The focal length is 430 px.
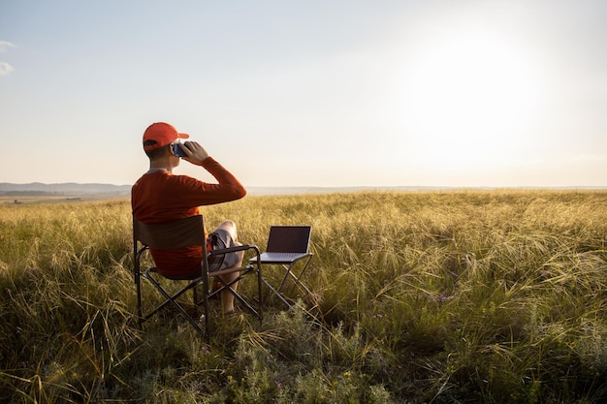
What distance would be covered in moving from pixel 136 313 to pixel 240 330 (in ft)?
3.08

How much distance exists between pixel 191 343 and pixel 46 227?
601cm

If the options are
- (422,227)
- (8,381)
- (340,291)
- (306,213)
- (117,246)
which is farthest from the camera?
(306,213)

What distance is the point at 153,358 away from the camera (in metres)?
2.80

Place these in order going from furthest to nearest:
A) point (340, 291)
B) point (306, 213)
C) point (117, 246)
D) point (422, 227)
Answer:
point (306, 213), point (422, 227), point (117, 246), point (340, 291)

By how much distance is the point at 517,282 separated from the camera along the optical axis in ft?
13.3

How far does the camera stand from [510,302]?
343cm

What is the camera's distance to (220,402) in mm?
2285

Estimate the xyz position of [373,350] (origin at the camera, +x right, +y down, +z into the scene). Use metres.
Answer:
(0.44, 0.92, 2.69)

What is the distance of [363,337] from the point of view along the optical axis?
123 inches

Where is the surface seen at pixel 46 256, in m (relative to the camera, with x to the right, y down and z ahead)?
(-2.75, 0.58, 4.64)

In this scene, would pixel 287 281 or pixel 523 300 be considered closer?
pixel 523 300

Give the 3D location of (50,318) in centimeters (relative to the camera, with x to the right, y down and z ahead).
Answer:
(-199, 91, 341)

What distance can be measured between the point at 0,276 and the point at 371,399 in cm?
366

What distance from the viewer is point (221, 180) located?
2881 mm

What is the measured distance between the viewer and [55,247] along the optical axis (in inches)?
199

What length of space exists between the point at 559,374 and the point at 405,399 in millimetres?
974

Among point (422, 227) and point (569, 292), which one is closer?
point (569, 292)

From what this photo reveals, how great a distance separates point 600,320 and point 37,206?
67.2ft

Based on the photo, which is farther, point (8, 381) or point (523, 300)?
point (523, 300)

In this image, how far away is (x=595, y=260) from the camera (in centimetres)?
445

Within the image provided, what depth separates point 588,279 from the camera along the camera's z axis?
13.2ft

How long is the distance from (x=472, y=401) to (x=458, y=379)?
0.17 meters
